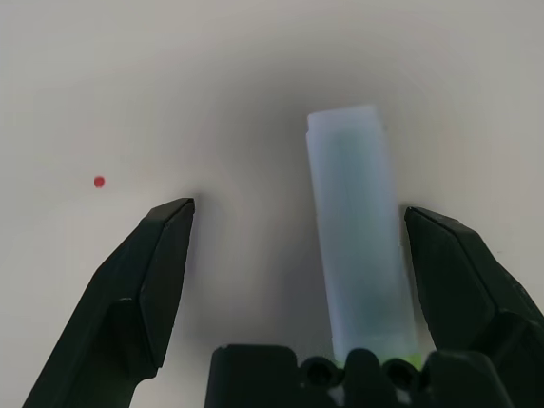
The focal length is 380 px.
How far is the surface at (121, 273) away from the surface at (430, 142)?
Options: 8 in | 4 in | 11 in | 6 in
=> 4 in
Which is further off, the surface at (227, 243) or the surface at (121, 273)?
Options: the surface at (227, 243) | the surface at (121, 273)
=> the surface at (227, 243)
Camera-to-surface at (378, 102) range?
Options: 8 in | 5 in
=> 5 in
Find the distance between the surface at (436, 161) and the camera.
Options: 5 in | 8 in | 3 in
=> 5 in
